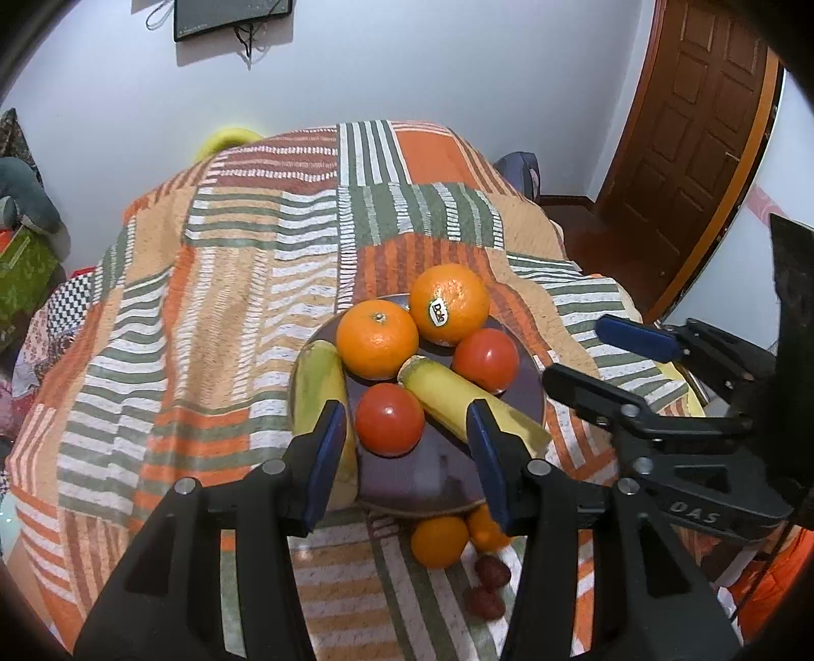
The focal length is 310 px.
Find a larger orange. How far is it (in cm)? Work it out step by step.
Position in the image: (447, 297)
Edge pixels: (415, 324), (481, 280)
Size in the image = sqrt((481 - 415)^2 + (324 - 280)^2) = 79 px
Actual size ≈ 6.4 cm
Depth = focal length * actual size / size in the image = 310 * 6.4 / 79 = 25.1 cm
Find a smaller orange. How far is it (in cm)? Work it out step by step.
Position in the image: (377, 333)
Edge pixels: (348, 369), (401, 308)
Size in the image = sqrt((401 - 348)^2 + (369 - 308)^2) = 81 px
Actual size ≈ 6.0 cm
Depth = focal length * actual size / size in the image = 310 * 6.0 / 81 = 23.0 cm
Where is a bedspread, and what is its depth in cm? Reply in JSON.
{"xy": [227, 265], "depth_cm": 29.5}
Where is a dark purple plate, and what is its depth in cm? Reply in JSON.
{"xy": [433, 480], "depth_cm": 18.9}
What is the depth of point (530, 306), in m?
0.299
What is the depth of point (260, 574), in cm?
3.8
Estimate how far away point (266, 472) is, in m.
0.067
